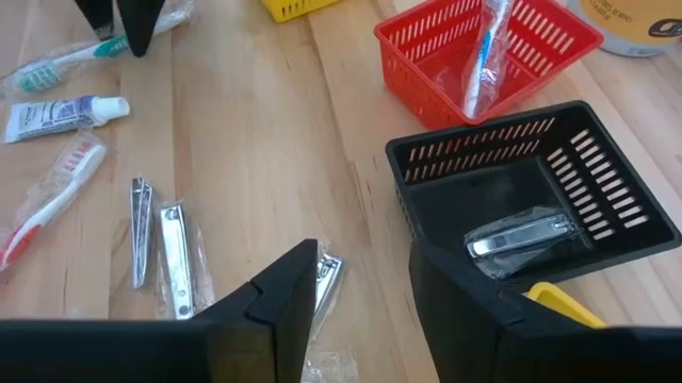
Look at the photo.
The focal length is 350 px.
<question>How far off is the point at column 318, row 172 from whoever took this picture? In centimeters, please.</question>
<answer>27.8</answer>
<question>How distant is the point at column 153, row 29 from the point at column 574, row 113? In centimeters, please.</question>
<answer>35.8</answer>
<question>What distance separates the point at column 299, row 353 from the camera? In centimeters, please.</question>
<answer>8.2</answer>
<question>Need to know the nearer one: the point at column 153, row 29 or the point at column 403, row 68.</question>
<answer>point at column 403, row 68</answer>
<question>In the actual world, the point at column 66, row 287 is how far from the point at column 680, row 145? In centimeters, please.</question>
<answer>50.1</answer>
